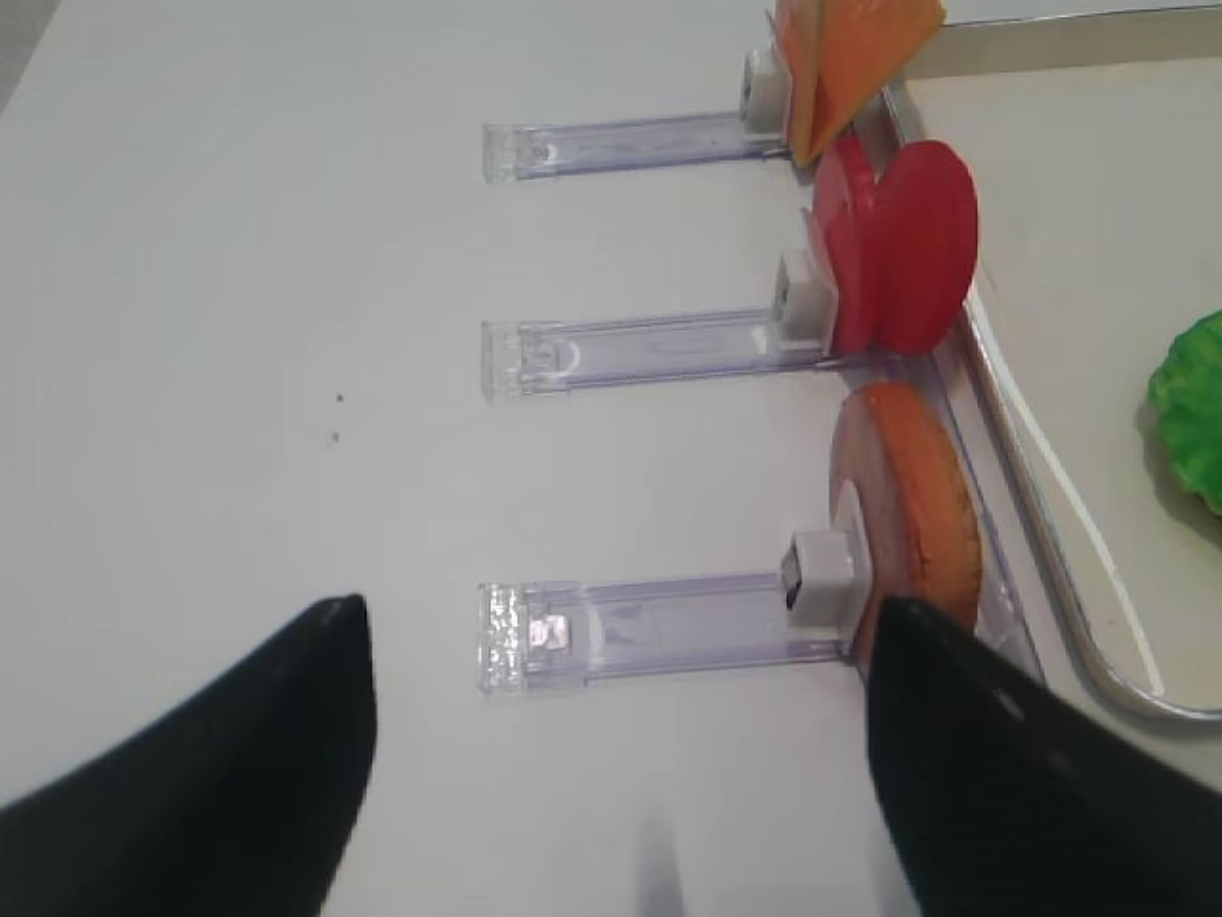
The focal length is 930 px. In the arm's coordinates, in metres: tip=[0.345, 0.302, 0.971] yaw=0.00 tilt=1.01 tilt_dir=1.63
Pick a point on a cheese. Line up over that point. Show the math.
Cheese: pixel (850, 46)
Going straight down, the gripper lands at: (674, 901)
Offset right in the image ≈ 0.096 m
Offset up in the image ≈ 0.331 m
Image right, in the arm's axes = (cos(yaw), sin(yaw)) = (cos(0.00), sin(0.00)) = (1.000, 0.000)
Image up, in the arm's axes = (-sin(yaw), cos(yaw)) = (0.000, 1.000)
Move = offset right * image right + offset up * image up = 0.096 * (1.000, 0.000) + 0.331 * (0.000, 1.000) = (0.096, 0.331) m
Target = tip + move = (0.345, 0.302) + (0.096, 0.331) = (0.441, 0.633) m
Length of the move = sqrt(0.096^2 + 0.331^2) = 0.345 m
Lined up before moving (within 0.02 m)? 0.345 >= 0.02, so no
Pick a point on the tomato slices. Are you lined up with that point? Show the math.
Tomato slices: pixel (902, 247)
Going straight down, the gripper lands at: (674, 901)
Offset right in the image ≈ 0.094 m
Offset up in the image ≈ 0.202 m
Image right, in the arm's axes = (cos(yaw), sin(yaw)) = (cos(0.00), sin(0.00)) = (1.000, 0.000)
Image up, in the arm's axes = (-sin(yaw), cos(yaw)) = (0.000, 1.000)
Move = offset right * image right + offset up * image up = 0.094 * (1.000, 0.000) + 0.202 * (0.000, 1.000) = (0.094, 0.202) m
Target = tip + move = (0.345, 0.302) + (0.094, 0.202) = (0.439, 0.504) m
Length of the move = sqrt(0.094^2 + 0.202^2) = 0.223 m
Lined up (within 0.02 m)? 0.223 >= 0.02, so no
